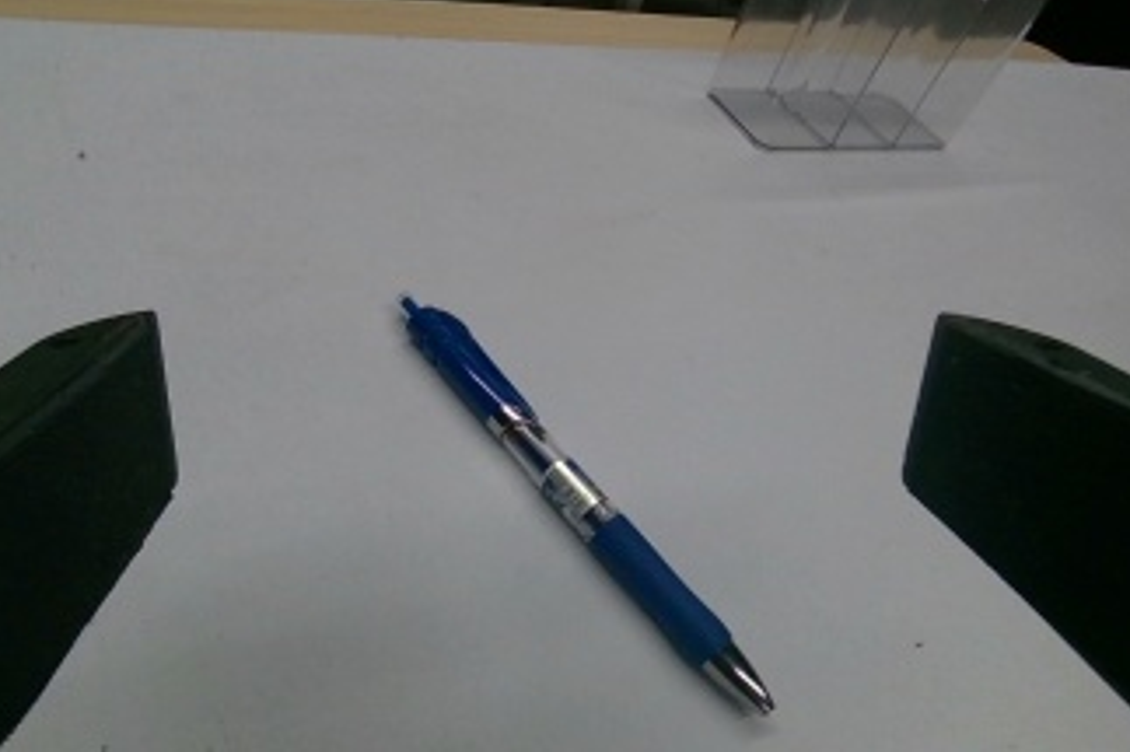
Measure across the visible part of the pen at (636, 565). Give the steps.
Real size ≈ 14.9 cm
Edges: (402, 296), (763, 711)
Apparent size = sqrt((763 - 402)^2 + (711 - 296)^2) = 550 px
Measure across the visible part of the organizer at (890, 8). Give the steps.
Real size ≈ 13.7 cm
Edges: (736, 31), (1023, 31)
Apparent size = 1023 - 736 = 287 px
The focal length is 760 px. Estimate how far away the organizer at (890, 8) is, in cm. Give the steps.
Depth = focal length * real size / apparent size = 760 * 13.7 / 287 = 36.3 cm
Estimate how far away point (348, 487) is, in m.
0.197
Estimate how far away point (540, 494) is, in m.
0.207
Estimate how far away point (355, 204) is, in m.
0.279
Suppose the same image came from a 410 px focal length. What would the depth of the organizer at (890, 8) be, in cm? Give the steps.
Depth = focal length * real size / apparent size = 410 * 13.7 / 287 = 19.6 cm
